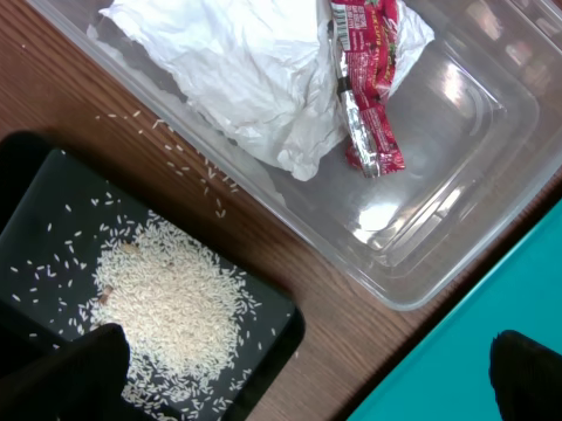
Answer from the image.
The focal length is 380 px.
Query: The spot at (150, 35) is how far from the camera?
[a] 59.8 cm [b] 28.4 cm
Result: [b] 28.4 cm
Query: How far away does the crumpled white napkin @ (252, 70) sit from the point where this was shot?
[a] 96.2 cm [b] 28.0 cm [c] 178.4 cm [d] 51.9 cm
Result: [b] 28.0 cm
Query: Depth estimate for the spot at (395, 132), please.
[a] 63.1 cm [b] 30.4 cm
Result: [b] 30.4 cm
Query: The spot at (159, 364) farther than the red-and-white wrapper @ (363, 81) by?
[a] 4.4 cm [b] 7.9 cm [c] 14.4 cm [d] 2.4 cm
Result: [b] 7.9 cm
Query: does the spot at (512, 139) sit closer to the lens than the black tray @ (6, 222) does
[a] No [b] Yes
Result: [b] Yes
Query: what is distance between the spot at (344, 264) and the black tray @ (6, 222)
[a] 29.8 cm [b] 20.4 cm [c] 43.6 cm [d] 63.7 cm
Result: [a] 29.8 cm
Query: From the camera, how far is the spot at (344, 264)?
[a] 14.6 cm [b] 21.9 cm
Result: [b] 21.9 cm
